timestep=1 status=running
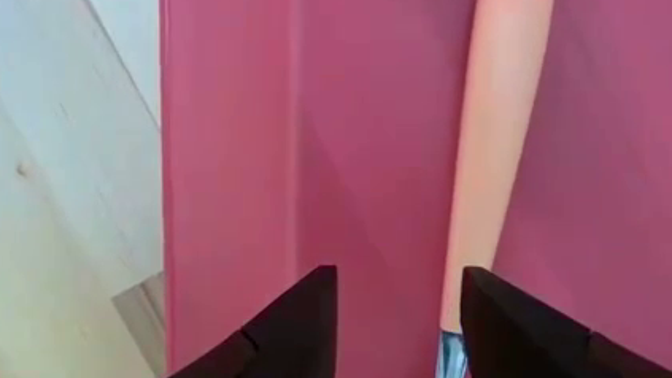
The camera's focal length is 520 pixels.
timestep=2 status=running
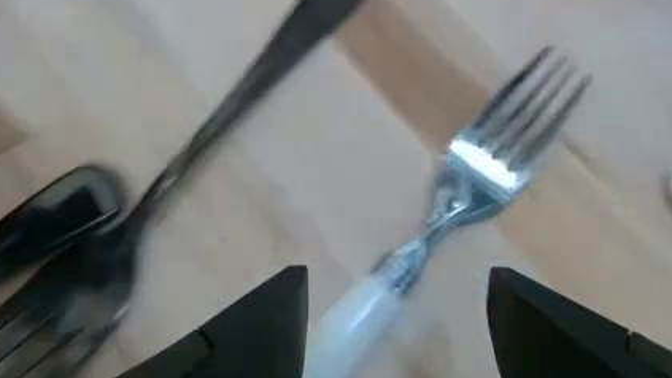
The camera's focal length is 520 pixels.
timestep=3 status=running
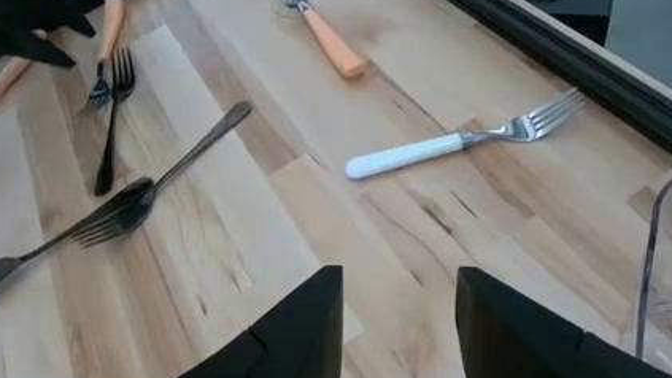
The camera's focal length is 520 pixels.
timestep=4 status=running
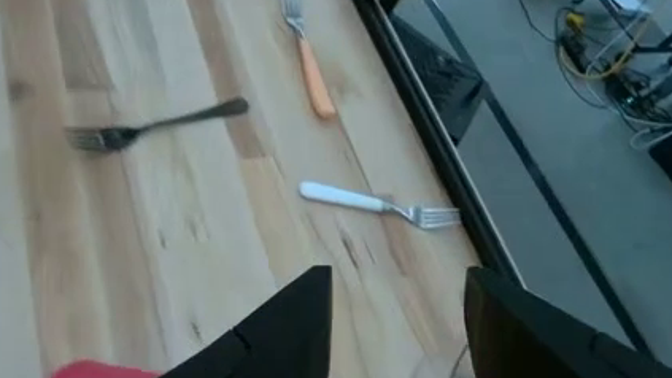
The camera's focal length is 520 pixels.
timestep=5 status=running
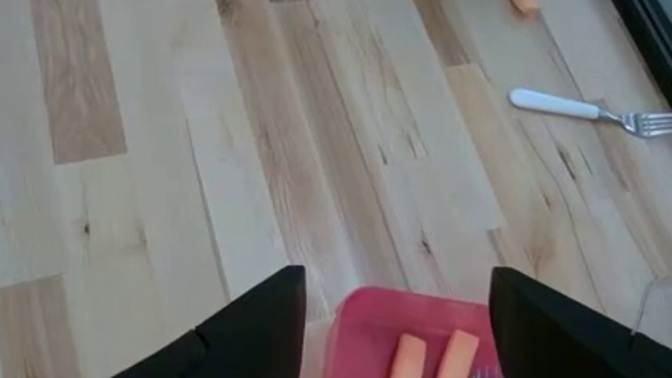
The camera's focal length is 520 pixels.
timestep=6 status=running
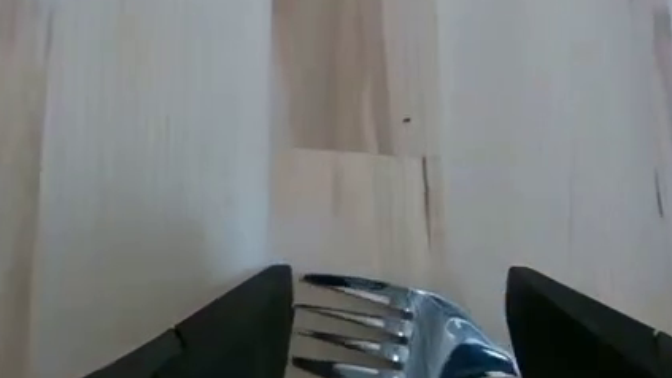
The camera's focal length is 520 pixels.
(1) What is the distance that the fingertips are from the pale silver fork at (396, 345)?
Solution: 0.5 inches
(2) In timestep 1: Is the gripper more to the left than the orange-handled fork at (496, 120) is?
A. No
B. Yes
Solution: B. Yes
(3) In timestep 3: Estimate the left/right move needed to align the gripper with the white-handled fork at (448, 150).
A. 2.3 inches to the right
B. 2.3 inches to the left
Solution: A. 2.3 inches to the right
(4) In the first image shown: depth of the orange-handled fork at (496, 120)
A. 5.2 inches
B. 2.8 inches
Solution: A. 5.2 inches
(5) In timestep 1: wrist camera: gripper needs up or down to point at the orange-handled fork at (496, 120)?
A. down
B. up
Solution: B. up
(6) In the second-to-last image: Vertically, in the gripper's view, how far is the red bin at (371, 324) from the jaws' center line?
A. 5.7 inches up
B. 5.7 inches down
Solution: B. 5.7 inches down
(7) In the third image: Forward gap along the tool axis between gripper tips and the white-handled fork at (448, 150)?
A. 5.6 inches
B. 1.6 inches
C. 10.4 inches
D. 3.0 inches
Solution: C. 10.4 inches
